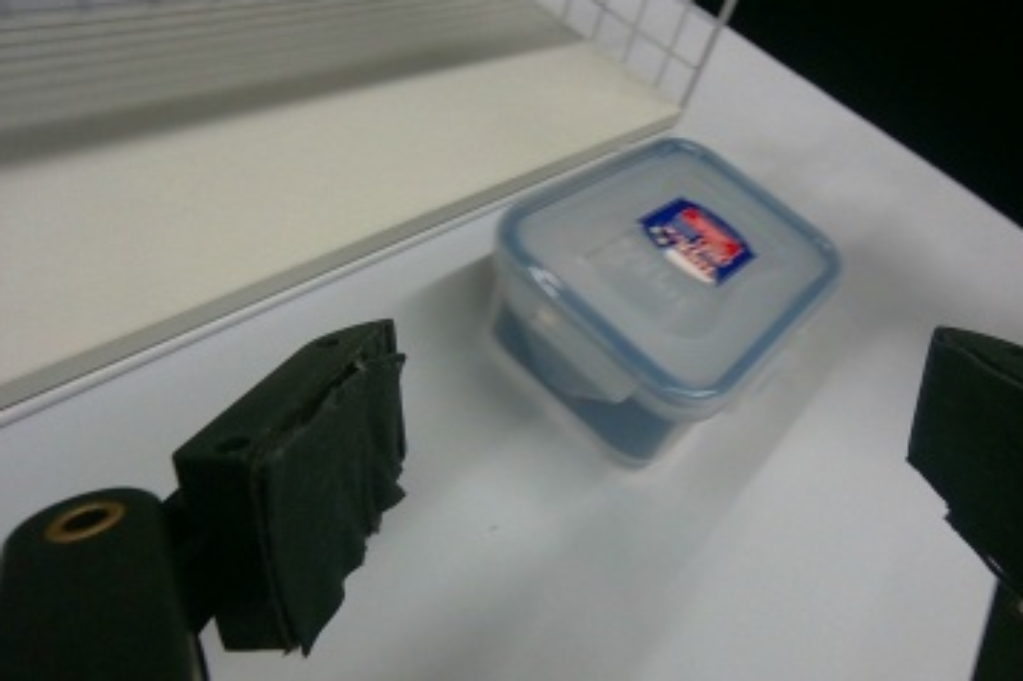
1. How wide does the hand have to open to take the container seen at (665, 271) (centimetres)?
9.3 centimetres, roughly.
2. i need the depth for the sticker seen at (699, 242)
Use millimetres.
Approximately 222 millimetres.
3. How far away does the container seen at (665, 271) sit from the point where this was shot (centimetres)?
Roughly 20.7 centimetres.
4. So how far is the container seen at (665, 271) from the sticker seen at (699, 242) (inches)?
About 0.9 inches.
